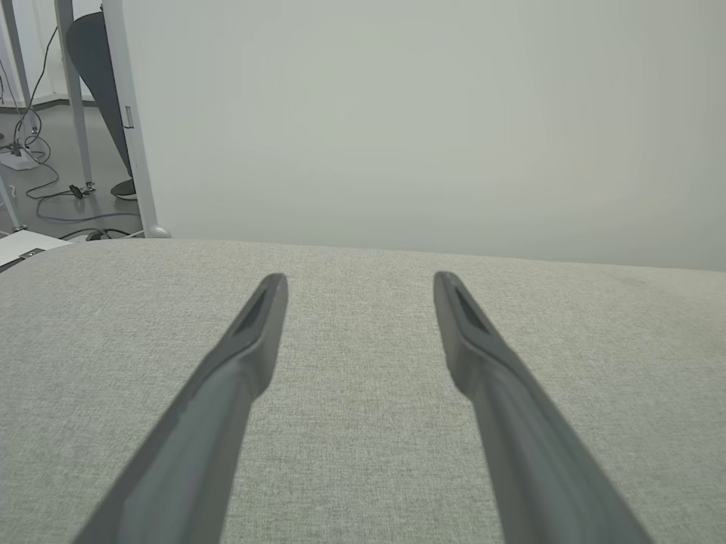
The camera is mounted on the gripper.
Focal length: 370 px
Which has the lower depth value, the surface at (489, 296) or the surface at (75, 391)? the surface at (75, 391)
Need to know the nearer one: the surface at (57, 289) or the surface at (76, 391). the surface at (76, 391)
If you measured straight from the surface at (76, 391) to the surface at (292, 248) with a ruler, what would you get? 9.4 inches
Which object has the greater depth, the surface at (460, 87) or the surface at (292, 248)? the surface at (460, 87)
Any idea how far the surface at (460, 87) is from the surface at (489, 296)? 12.1 inches
the depth at the surface at (393, 61)? 18.7 inches
